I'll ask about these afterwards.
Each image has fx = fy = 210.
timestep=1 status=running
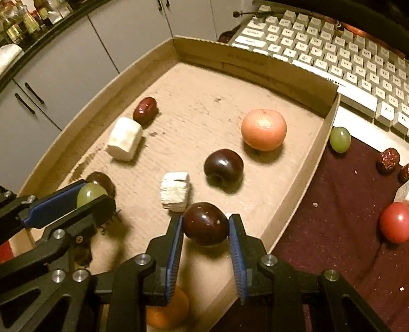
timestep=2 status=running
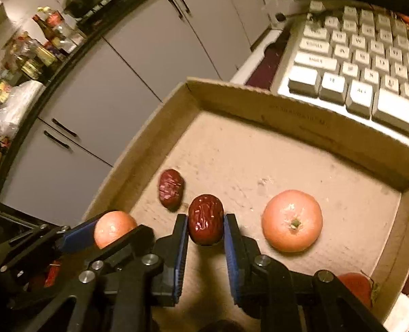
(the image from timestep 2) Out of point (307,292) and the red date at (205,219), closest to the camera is point (307,292).
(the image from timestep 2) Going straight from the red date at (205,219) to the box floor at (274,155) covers 0.07 meters.
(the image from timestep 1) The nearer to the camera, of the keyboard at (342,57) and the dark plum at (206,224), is the dark plum.
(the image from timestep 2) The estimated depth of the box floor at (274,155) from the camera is 0.15 meters.
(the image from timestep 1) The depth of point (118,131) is 0.17 meters.
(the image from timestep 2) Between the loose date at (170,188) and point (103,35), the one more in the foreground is the loose date at (170,188).
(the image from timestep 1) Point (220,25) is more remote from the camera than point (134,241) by 1.07 meters.
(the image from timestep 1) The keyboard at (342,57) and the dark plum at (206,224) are 0.24 meters apart.
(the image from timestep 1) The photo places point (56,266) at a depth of 0.07 meters.
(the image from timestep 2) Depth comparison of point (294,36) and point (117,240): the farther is point (294,36).
